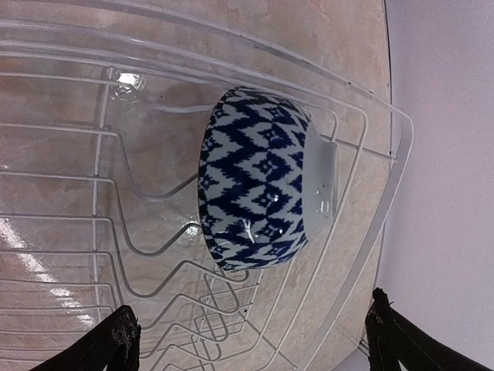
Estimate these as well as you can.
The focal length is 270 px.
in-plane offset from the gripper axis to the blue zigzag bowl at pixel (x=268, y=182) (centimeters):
right 0.8, up 3.6
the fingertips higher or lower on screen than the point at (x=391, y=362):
higher
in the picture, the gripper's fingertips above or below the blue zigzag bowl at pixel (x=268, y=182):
below
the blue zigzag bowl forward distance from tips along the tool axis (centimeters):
4.6
